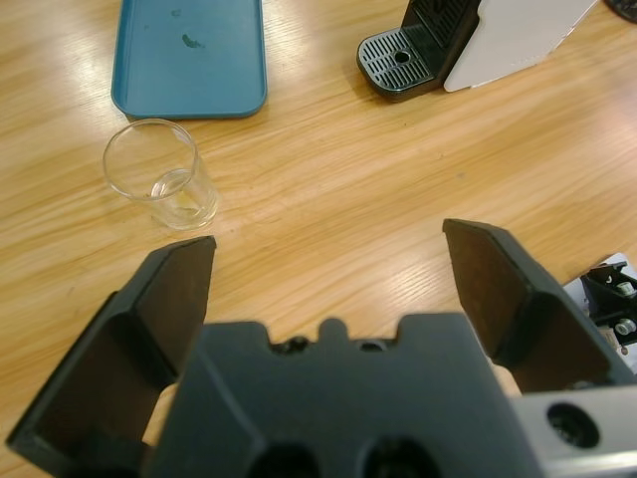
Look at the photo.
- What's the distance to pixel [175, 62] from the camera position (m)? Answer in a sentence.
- Pixel [175, 62] is at a depth of 0.353 m.
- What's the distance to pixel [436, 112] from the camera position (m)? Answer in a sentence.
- Pixel [436, 112] is at a depth of 0.376 m.
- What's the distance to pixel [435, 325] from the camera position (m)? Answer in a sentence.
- Pixel [435, 325] is at a depth of 0.056 m.
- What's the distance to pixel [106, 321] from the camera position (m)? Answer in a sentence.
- Pixel [106, 321] is at a depth of 0.068 m.
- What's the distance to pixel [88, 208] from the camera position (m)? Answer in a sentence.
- Pixel [88, 208] is at a depth of 0.305 m.
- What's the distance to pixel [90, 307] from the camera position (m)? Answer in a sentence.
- Pixel [90, 307] is at a depth of 0.285 m.
